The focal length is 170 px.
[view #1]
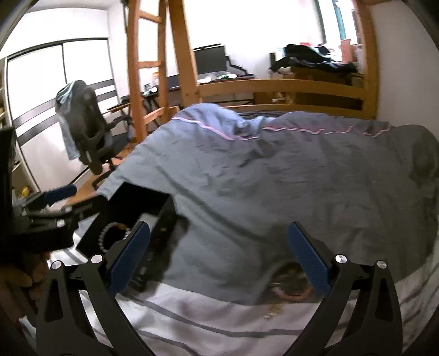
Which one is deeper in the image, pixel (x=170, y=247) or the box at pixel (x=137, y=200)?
box at pixel (x=137, y=200)
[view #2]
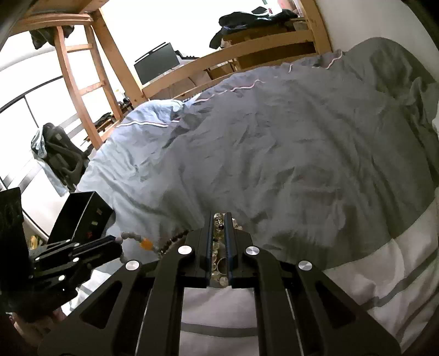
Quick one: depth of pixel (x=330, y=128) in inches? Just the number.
7.9
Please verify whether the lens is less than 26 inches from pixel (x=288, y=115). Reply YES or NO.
YES
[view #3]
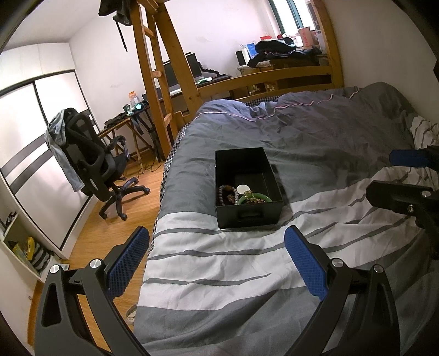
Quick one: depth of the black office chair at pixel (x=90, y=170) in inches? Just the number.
41.9
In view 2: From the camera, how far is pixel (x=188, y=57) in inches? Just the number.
62.7
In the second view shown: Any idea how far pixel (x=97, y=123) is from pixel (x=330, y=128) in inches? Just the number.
86.4
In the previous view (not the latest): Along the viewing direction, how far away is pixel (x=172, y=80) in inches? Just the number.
30.2
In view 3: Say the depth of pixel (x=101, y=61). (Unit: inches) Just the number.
59.6
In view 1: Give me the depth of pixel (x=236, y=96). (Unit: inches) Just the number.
75.0
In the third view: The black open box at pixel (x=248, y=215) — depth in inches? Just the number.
11.4
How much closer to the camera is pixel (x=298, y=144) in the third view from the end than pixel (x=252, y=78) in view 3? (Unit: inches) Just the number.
17.7
